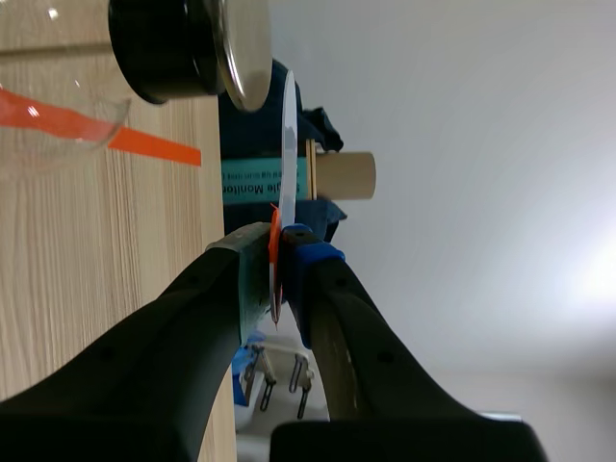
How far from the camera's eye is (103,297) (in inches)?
10.74

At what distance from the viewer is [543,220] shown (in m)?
1.270

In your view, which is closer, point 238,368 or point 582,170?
point 582,170

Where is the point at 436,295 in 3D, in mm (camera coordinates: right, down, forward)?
(545, 294, 1673)

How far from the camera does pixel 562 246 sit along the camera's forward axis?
1352mm

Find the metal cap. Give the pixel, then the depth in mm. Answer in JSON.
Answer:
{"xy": [241, 48], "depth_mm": 115}

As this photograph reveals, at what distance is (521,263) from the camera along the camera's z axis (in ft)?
4.748

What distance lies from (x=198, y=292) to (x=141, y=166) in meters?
0.277

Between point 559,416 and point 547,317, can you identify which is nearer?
point 547,317

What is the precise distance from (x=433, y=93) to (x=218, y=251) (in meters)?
1.027

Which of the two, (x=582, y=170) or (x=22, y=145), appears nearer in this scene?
(x=22, y=145)

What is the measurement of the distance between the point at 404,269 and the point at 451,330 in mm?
582

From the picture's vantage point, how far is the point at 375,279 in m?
1.628

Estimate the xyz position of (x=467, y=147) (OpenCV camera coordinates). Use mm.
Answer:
(450, -239, 1100)

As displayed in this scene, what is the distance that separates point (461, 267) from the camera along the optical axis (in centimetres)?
150.3

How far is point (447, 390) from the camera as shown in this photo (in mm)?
2292

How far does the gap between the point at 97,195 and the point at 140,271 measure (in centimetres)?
7.9

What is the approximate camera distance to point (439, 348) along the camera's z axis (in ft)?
6.768
